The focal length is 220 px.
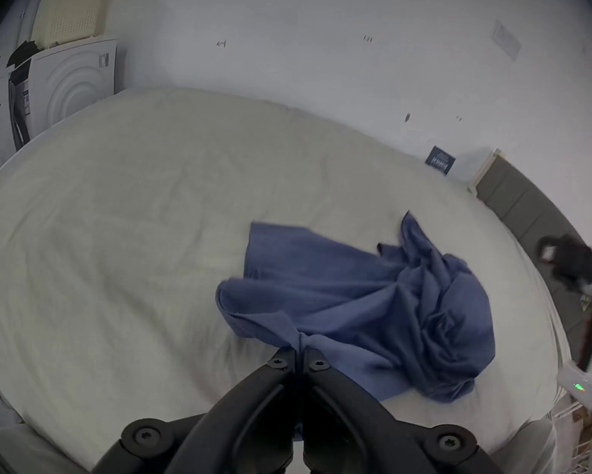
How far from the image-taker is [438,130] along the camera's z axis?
0.92 metres

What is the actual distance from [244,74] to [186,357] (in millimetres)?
1131

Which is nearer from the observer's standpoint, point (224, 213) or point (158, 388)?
point (158, 388)

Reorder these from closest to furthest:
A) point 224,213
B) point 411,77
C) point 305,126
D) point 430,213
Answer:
point 224,213 < point 430,213 < point 305,126 < point 411,77

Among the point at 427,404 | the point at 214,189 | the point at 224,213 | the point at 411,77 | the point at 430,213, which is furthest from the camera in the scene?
the point at 411,77

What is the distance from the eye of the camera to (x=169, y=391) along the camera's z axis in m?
0.13

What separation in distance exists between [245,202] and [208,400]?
0.838ft

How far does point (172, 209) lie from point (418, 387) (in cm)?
38.1

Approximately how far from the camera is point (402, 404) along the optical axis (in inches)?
6.67

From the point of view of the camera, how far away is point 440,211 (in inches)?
21.26

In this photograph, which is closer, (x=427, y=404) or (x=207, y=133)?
(x=427, y=404)

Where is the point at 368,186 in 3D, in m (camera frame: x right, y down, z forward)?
(0.169, -0.120, 0.482)

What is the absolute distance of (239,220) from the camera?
0.938 ft

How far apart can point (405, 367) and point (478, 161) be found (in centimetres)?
139.6

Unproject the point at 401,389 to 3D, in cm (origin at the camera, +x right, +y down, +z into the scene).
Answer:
(11.7, 16.7, 18.1)

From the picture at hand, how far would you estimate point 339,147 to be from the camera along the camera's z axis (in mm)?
623

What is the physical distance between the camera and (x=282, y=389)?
0.07m

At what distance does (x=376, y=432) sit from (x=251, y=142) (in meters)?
0.52

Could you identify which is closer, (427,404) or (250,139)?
(427,404)

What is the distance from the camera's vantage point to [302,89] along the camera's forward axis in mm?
883

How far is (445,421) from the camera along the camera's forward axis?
155 mm

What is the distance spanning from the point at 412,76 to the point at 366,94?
25.8 cm

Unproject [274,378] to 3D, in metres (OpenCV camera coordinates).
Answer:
(-0.009, 0.056, 0.073)
